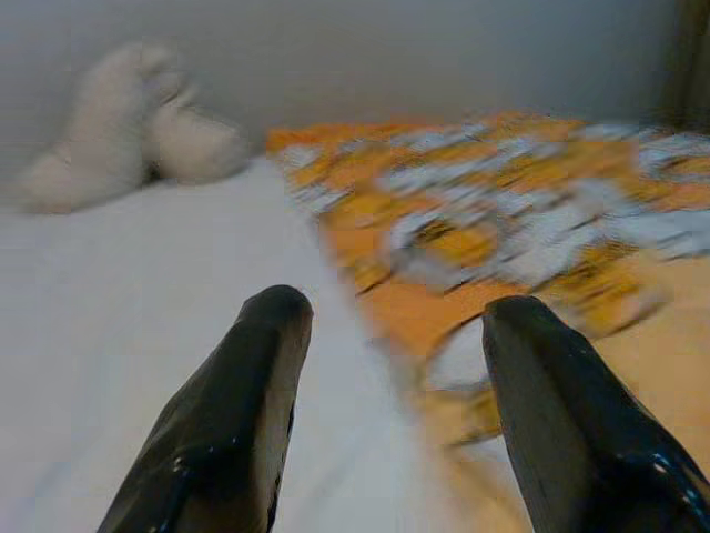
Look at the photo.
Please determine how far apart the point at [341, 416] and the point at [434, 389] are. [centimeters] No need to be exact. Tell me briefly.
Straight line: 7 cm.

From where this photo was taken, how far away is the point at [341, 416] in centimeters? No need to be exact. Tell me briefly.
About 34 cm from the camera.

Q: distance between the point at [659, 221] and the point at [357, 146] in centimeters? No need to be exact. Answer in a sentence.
The distance is about 64 cm.

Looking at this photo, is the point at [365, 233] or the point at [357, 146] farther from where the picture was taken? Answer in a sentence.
The point at [357, 146] is the farther one.

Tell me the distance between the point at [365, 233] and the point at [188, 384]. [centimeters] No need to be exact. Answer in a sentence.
They're about 54 cm apart.

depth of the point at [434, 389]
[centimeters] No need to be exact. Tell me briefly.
Somewhere near 34 cm.

